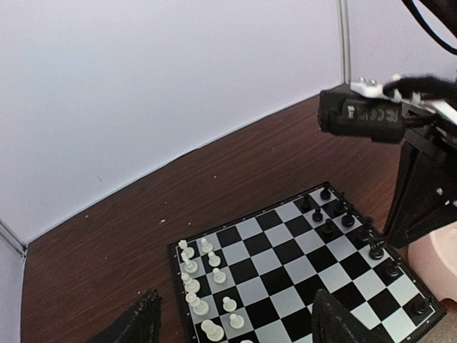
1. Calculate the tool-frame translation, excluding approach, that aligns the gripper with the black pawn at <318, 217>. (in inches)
right 4.5, down 3.9
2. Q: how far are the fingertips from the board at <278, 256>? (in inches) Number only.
8.5
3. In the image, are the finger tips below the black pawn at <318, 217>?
yes
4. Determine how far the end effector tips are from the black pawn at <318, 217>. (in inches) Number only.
10.2
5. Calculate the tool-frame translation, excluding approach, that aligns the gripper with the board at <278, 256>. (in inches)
right 2.1, down 5.1
